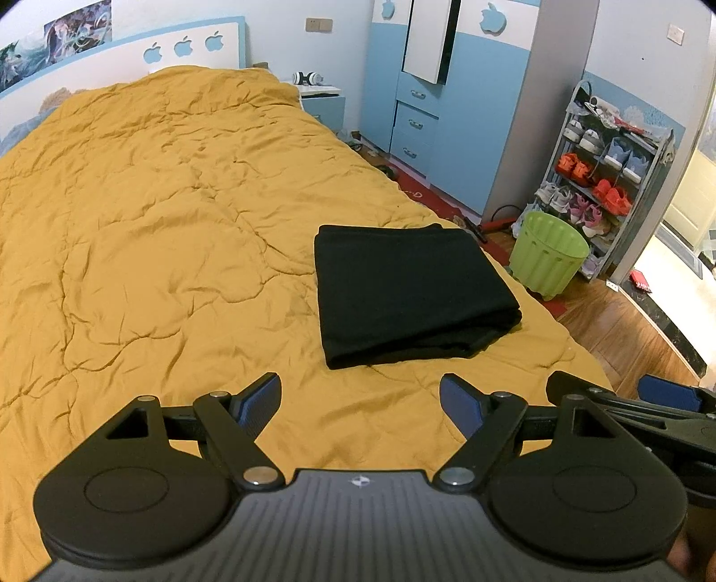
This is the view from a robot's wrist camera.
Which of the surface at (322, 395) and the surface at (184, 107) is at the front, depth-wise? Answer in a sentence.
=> Weighing the surface at (322, 395) against the surface at (184, 107) for camera distance, the nearer is the surface at (322, 395).
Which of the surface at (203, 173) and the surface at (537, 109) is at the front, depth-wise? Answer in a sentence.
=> Weighing the surface at (203, 173) against the surface at (537, 109) for camera distance, the nearer is the surface at (203, 173).
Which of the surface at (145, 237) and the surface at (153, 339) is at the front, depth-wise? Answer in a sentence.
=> Weighing the surface at (145, 237) against the surface at (153, 339) for camera distance, the nearer is the surface at (153, 339).
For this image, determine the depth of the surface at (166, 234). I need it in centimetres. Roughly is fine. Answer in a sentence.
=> The range from the camera to the surface at (166, 234) is 49 centimeters.
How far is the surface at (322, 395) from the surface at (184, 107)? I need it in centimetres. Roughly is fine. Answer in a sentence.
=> The surface at (322, 395) and the surface at (184, 107) sit about 122 centimeters from each other.
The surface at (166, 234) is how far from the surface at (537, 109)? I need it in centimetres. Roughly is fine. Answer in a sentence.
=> The estimated distance from the surface at (166, 234) to the surface at (537, 109) is 147 centimeters.
